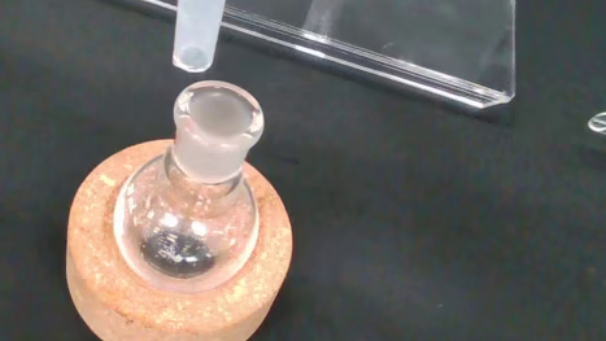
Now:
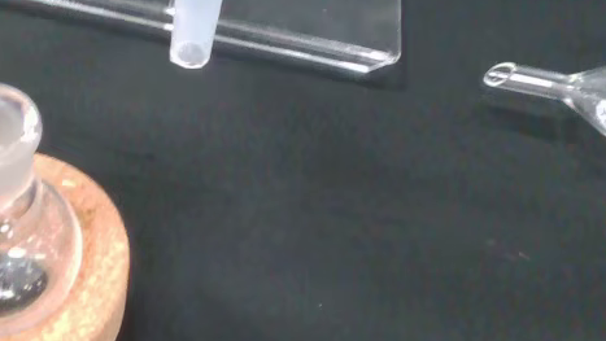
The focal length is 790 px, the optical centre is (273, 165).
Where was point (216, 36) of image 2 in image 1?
[350, 64]
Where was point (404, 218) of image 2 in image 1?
[514, 239]
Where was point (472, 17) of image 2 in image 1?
[577, 69]
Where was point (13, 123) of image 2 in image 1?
[243, 112]
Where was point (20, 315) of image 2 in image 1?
[202, 278]
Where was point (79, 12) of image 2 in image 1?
[237, 32]
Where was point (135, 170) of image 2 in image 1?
[283, 171]
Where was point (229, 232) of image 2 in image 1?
[361, 233]
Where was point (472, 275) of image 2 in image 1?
[574, 296]
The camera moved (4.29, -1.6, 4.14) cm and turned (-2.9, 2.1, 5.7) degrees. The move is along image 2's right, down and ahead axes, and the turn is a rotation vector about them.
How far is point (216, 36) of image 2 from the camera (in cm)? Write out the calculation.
In image 1: (350, 64)
Lens distortion: small
Corrected for the turn = (350, 64) rotated by (2.9, -2.1, -5.7) degrees = (309, 18)
Parallax in x = 309 - 216 = 93 px
Pixels from centre = 309 - 273 = 36 px
Depth = (focal length * move right - pixels from centre * move ahead) / parallax = (790 * 4.29 - 36 * 4.14) / 93 = (3389.1 - 149.04) / 93 = 3240.06 / 93 = 34.8 cm
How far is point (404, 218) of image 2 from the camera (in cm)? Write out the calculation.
In image 1: (514, 239)
Lens distortion: small
Corrected for the turn = (514, 239) rotated by (2.9, -2.1, -5.7) degrees = (486, 176)
Parallax in x = 486 - 404 = 82 px
Pixels from centre = 486 - 273 = 213 px
Depth = (focal length * move right - pixels from centre * move ahead) / parallax = (790 * 4.29 - 213 * 4.14) / 82 = (3389.1 - 881.82) / 82 = 2507.28 / 82 = 30.6 cm
